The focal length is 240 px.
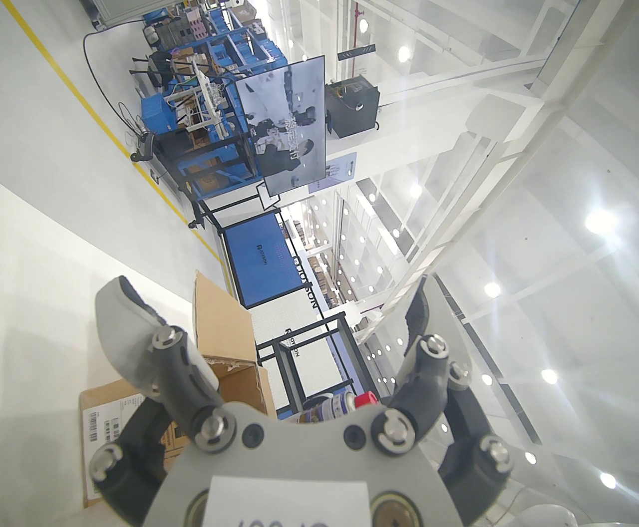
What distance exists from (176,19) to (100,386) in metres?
6.179

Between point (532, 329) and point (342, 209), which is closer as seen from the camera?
point (532, 329)

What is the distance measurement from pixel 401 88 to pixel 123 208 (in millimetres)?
3774

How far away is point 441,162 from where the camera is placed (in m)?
4.259

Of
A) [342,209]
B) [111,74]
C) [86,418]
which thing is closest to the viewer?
[86,418]

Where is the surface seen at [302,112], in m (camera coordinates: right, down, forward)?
(-0.026, -1.568, 2.360)

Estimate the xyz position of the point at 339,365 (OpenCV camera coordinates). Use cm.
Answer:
(44.1, 125.4, 305.8)

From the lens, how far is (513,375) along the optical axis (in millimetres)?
4566

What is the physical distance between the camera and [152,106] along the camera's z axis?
258.5 cm

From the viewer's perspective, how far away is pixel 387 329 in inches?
256.79

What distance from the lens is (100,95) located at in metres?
1.778

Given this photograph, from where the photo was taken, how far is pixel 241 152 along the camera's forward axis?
102.82 inches

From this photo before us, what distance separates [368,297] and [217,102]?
5.344 m

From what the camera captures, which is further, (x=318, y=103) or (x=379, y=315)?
(x=379, y=315)

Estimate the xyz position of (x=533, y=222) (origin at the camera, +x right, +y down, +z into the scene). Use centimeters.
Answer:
(349.6, -70.1, 347.0)

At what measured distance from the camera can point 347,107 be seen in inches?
123.66

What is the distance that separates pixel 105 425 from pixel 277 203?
3.741m

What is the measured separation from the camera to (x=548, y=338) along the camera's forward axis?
12.464 feet

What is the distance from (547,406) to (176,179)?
23.167 ft

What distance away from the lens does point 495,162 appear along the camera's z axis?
130.75 inches

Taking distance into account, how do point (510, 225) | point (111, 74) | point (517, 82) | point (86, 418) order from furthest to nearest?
point (510, 225)
point (517, 82)
point (111, 74)
point (86, 418)

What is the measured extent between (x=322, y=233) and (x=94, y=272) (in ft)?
19.343

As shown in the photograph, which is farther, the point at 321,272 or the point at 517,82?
the point at 321,272
